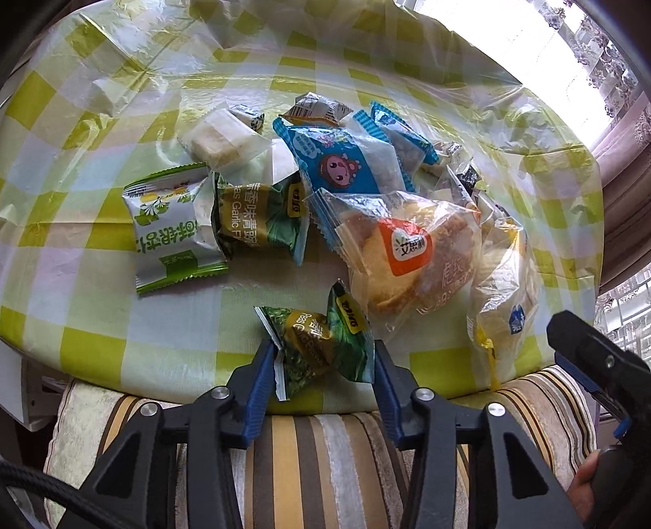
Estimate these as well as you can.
So how far away from us is the white-green packet at [175, 227] in this picture? No need to be exact. Use a full sentence.
Seen from the camera, the white-green packet at [175, 227] lies at a depth of 11 centimetres.

So how far away from us is the green garlic pea packet at [321, 342] in this picture? No need to be exact. Use a full sentence.
Seen from the camera, the green garlic pea packet at [321, 342] lies at a depth of 11 centimetres.

So how far away from us is point [319, 310] in this picture? No need to be exact. Use a full sentence.
Seen from the camera, point [319, 310] lies at a depth of 14 centimetres.

So how far away from us is point [263, 430] in this picture? No need to be exact. Use a full sentence.
Seen from the camera, point [263, 430] lies at a depth of 10 centimetres.

So how far away from us is point [237, 296] in this picture? No need to be exact. Use a full sentence.
Seen from the camera, point [237, 296] lies at a depth of 13 centimetres.

